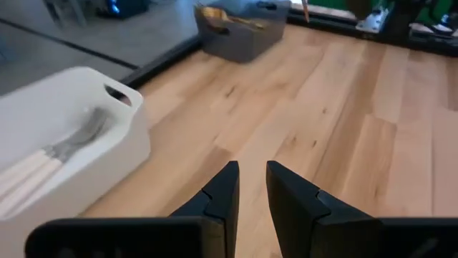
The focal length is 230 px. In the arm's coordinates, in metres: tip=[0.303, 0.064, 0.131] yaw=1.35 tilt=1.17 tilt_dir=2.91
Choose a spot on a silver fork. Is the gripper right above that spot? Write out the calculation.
Silver fork: at (23, 178)
Spot straight below the gripper: below the image
Error right in the image ~ -0.249 m
Error up in the image ~ 0.090 m
Image right, in the arm's axes = (cos(yaw), sin(yaw)) = (cos(1.35), sin(1.35)) = (0.219, 0.976)
Image up, in the arm's axes = (-sin(yaw), cos(yaw)) = (-0.976, 0.219)
Move = error right * image right + error up * image up = -0.249 * (0.219, 0.976) + 0.090 * (-0.976, 0.219) = (-0.142, -0.223) m
New position = tip + move = (0.303, 0.064) + (-0.142, -0.223) = (0.161, -0.159) m
Distance to move = sqrt((-0.142)**2 + (-0.223)**2) = 0.264 m
Lined up (within 0.02 m)? 0.264 >= 0.02, so no
